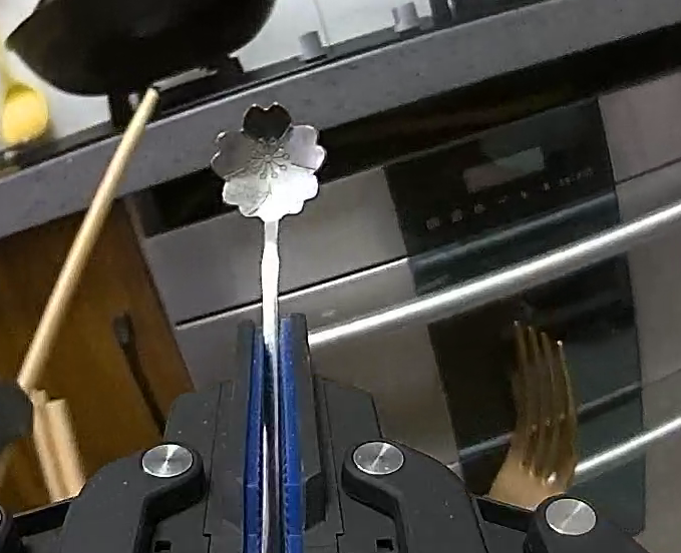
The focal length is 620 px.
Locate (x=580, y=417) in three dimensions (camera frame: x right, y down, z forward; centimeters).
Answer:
(23.2, 14.0, 55.7)

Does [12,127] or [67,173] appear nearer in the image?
[67,173]

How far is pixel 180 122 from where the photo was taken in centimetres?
42.2

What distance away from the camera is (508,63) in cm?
42.9

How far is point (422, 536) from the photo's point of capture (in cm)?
7.1

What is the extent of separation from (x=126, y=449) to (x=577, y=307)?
419 millimetres

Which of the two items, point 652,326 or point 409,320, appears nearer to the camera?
point 409,320

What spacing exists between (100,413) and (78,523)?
1.606 ft

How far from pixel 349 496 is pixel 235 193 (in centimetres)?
8.5

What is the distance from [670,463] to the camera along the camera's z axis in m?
0.585

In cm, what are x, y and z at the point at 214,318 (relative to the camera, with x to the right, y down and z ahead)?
(-10.2, 3.5, 49.7)

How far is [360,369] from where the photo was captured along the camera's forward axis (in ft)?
1.714

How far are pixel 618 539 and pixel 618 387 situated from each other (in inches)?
21.28

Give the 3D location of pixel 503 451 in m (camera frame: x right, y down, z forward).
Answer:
(0.156, 0.168, 0.559)

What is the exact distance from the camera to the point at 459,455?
55.6 centimetres

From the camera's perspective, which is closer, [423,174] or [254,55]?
[423,174]

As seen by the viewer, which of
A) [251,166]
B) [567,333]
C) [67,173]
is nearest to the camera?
[251,166]

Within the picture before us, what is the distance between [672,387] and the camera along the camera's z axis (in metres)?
0.557

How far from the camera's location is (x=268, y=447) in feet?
0.319

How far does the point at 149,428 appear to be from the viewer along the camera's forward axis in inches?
20.39

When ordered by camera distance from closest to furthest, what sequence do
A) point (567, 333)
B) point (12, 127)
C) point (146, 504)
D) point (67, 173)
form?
point (146, 504), point (67, 173), point (567, 333), point (12, 127)

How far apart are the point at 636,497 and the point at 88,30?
0.769m

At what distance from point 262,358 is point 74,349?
444 mm
